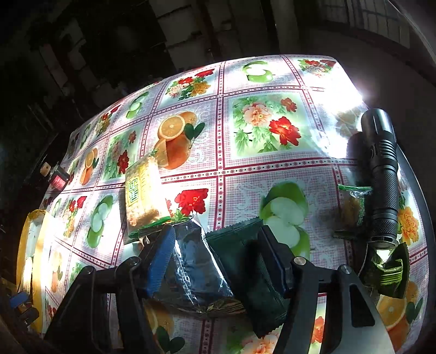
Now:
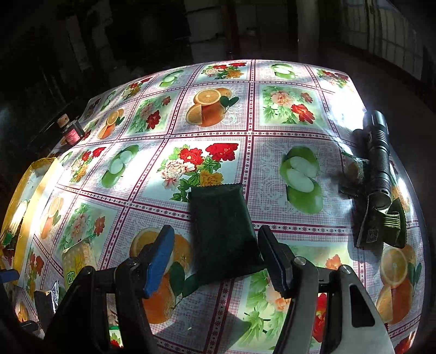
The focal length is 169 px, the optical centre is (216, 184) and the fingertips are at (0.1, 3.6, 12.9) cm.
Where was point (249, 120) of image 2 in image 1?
[218, 154]
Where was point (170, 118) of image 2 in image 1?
[137, 160]
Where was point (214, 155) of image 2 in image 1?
[183, 207]
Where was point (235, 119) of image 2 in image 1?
[202, 156]
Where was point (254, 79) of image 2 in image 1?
[223, 92]
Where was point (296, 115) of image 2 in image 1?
[276, 137]
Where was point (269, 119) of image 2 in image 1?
[243, 149]
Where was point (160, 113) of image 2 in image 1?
[128, 153]
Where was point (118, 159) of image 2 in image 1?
[97, 214]
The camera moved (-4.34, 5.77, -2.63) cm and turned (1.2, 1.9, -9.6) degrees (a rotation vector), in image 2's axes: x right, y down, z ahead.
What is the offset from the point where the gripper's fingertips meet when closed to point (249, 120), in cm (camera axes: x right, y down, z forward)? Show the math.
Same point in image 1: (218, 154)
Lens distortion: too large to triangulate
Depth by eye ≈ 21.4 cm
Right of the camera ≈ 4.5 cm
Down from the camera ≈ -8.6 cm
From the fingertips = (right, down, depth) - fingertips = (4.5, -8.6, 21.4) - (0.1, 3.6, 12.9) = (4.4, -12.2, 8.5) cm
Between the fingers? no
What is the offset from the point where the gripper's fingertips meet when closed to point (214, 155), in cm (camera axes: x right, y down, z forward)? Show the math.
Same point in image 1: (183, 207)
Lens distortion: small
With the camera's turn undone = (183, 207) rotated by (-1.2, -1.9, 9.6) degrees = (173, 204)
Shift in y = 204 - 155 = 49 px
Pixels from centre = 204 - 184 = 20 px
Depth = (focal length × move down - pixels from centre × move ahead) / shift = (169 × 5.77 - 20 × (-2.63)) / 49 = (975.13 - (-52.6)) / 49 = 1027.73 / 49 = 21.0 cm
Right of the camera = (x - centre x) × depth / focal length = (214 - 216) × 21.0 / 169 = -0.2 cm
Down from the camera = (y - centre y) × depth / focal length = (155 - 184) × 21.0 / 169 = -3.6 cm
From the fingertips = (right, down, depth) - fingertips = (-0.2, -3.6, 21.0) - (0.1, 3.6, 12.9) = (-0.3, -7.2, 8.1) cm
Between the fingers? no
